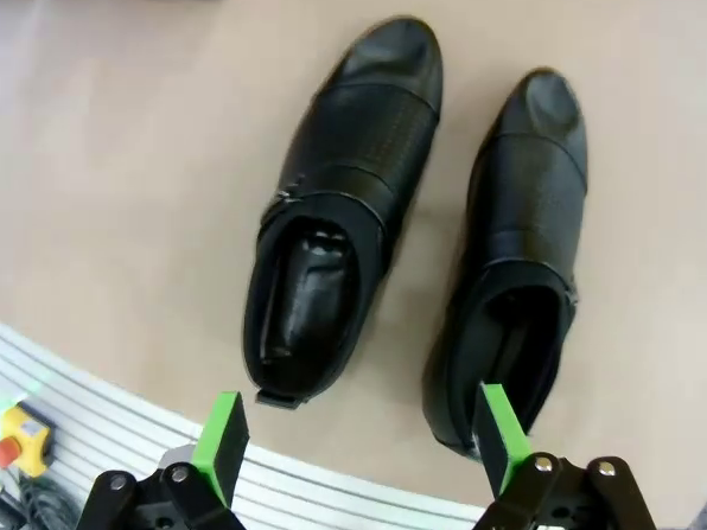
Operator: Which is nearer in depth, point (276,311) or point (228,10)?
1) point (276,311)
2) point (228,10)
Robot: 1
Operator: Depth of point (16,138) from the viewer?
1) 0.318m
2) 0.218m
Robot: 1
Operator: Can you tell if point (150,44) is more than 0.2m away from the camera?
1) No
2) Yes
Robot: 2
Operator: From this vantage point, how far off is point (96,230)?
1) 0.321m
2) 0.478m
Robot: 1
